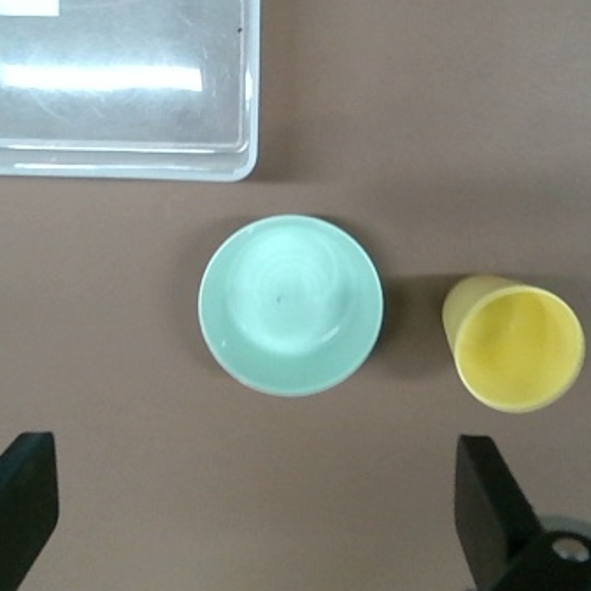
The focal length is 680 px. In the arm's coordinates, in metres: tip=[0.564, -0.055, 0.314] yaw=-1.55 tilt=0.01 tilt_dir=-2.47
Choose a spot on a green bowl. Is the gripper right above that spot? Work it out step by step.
Green bowl: at (290, 290)
Spot straight below the gripper: (282, 263)
Error right in the picture ≈ 0.006 m
Error up in the picture ≈ -0.020 m
Picture right, in the arm's axes = (cos(yaw), sin(yaw)) = (cos(-1.55), sin(-1.55)) = (0.021, -1.000)
Picture up, in the arm's axes = (-sin(yaw), cos(yaw)) = (1.000, 0.021)
Move = error right * picture right + error up * picture up = 0.006 * (0.021, -1.000) + (-0.020) * (1.000, 0.021) = (-0.020, -0.006) m
New position = tip + move = (0.564, -0.055) + (-0.020, -0.006) = (0.544, -0.061) m
Distance to move = sqrt((-0.020)^2 + (-0.006)^2) = 0.021 m
Lined up (within 0.02 m)? 0.021 >= 0.02, so no
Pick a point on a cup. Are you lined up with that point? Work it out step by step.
Cup: at (516, 341)
Spot straight below the gripper: (282, 263)
Error right in the picture ≈ 0.158 m
Error up in the picture ≈ -0.052 m
Picture right, in the arm's axes = (cos(yaw), sin(yaw)) = (cos(-1.55), sin(-1.55)) = (0.021, -1.000)
Picture up, in the arm's axes = (-sin(yaw), cos(yaw)) = (1.000, 0.021)
Move = error right * picture right + error up * picture up = 0.158 * (0.021, -1.000) + (-0.052) * (1.000, 0.021) = (-0.049, -0.159) m
New position = tip + move = (0.564, -0.055) + (-0.049, -0.159) = (0.515, -0.214) m
Distance to move = sqrt((-0.049)^2 + (-0.159)^2) = 0.166 m
Lined up (within 0.02 m)? 0.166 >= 0.02, so no
